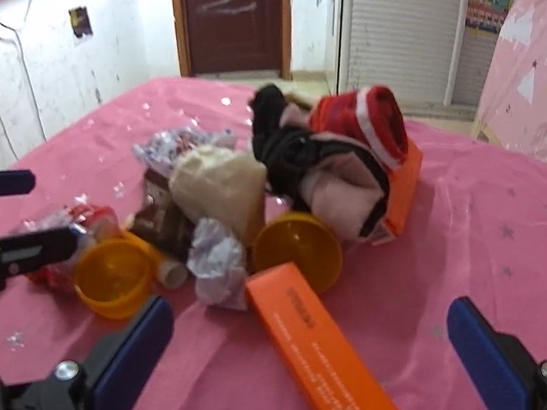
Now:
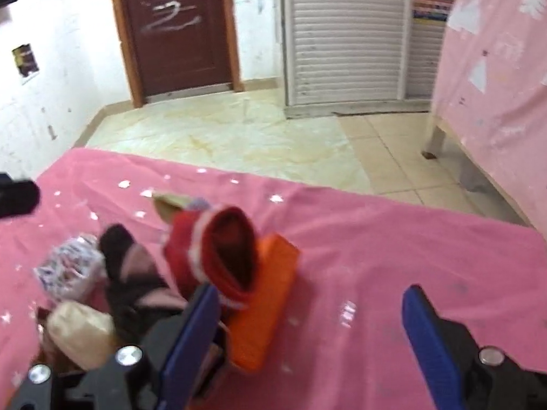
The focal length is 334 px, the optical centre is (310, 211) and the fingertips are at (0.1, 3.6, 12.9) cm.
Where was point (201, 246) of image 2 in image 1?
[367, 105]
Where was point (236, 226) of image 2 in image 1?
[389, 105]
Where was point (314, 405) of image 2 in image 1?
[450, 278]
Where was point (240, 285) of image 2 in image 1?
[398, 146]
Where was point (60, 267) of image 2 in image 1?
[170, 144]
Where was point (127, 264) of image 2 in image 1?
[285, 116]
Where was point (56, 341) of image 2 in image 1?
[189, 178]
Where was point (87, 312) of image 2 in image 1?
[238, 149]
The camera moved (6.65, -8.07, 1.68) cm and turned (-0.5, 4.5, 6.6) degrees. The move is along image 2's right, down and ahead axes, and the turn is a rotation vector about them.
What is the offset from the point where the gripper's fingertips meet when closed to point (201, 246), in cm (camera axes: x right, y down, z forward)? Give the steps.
In image 1: (367, 105)
Lens distortion: small
With the camera's turn undone = (367, 105) rotated by (0.5, -4.5, -6.6) degrees = (328, 98)
Shift in y = 98 - 246 = -148 px
Pixels from centre = 98 - 211 = -113 px
Depth = (focal length · move down - pixels from centre · move ahead) / shift = (334 · (-8.07) - (-113) · 1.68) / (-148) = (-2695.38 - (-189.84)) / (-148) = -2505.54 / (-148) = 16.9 cm
Right of the camera ≈ -5.8 cm
Down from the camera ≈ 1.9 cm
Offset = (right, down, depth) - fingertips = (-5.8, 1.9, 16.9) - (0.1, 3.6, 12.9) = (-5.9, -1.7, 4.0) cm
Between the fingers? no
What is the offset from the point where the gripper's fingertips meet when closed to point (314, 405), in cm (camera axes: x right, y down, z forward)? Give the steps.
In image 1: (450, 278)
Lens distortion: too large to triangulate
Depth ≈ 16.2 cm
Right of the camera ≈ 0.2 cm
Down from the camera ≈ 10.8 cm
Offset = (right, down, depth) - fingertips = (0.2, 10.8, 16.2) - (0.1, 3.6, 12.9) = (0.1, 7.2, 3.3) cm
Between the fingers? no
